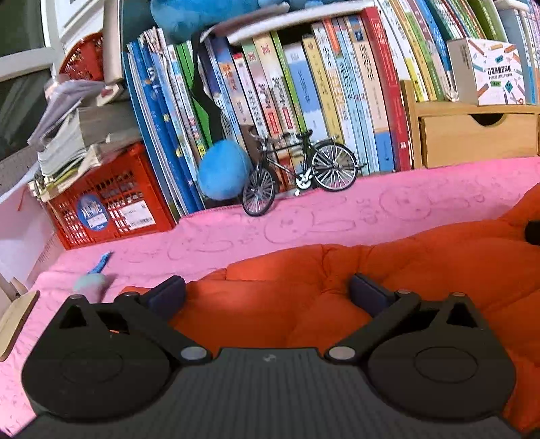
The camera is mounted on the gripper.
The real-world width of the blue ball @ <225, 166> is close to 64 millimetres.
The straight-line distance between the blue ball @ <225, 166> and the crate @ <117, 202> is 216 millimetres.
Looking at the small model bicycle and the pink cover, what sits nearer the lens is the pink cover.
